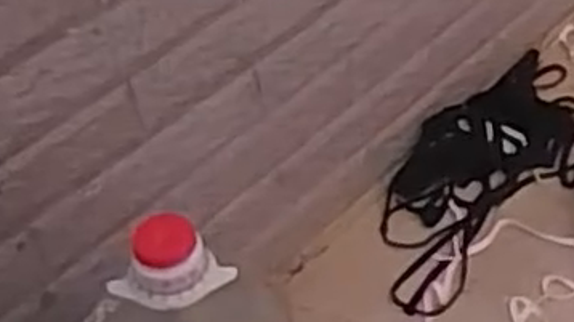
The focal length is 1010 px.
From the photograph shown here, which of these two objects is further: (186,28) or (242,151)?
(242,151)

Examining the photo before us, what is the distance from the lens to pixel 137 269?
2.275ft

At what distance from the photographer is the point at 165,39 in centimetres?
83.7

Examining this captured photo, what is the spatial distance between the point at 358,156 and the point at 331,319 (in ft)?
0.589

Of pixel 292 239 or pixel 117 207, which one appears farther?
pixel 292 239

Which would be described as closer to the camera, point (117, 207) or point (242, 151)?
point (117, 207)

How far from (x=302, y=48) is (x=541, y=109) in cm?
40.8

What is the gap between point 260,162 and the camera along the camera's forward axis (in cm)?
99.4

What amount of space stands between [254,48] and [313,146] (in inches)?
6.38

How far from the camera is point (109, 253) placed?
88.5cm

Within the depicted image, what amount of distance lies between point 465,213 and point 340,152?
0.547ft

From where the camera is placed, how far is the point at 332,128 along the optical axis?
105.2 centimetres

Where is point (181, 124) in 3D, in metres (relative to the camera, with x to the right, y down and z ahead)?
(-0.090, -0.032, 0.894)

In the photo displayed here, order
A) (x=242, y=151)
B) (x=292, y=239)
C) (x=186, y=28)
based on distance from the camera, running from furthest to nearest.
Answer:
(x=292, y=239) > (x=242, y=151) > (x=186, y=28)

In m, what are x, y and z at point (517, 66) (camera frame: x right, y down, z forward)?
(0.296, -0.121, 1.269)

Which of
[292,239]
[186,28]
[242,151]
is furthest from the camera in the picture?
[292,239]

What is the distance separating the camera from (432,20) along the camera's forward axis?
1.111 metres

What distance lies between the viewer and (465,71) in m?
1.193

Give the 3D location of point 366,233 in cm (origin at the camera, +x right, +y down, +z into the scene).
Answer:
(9.0, 8.1, 113.6)

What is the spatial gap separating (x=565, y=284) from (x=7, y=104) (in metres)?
0.590

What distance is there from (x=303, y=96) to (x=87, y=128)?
0.823ft

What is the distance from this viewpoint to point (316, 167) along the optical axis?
41.88 inches

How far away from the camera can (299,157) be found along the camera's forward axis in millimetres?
1035
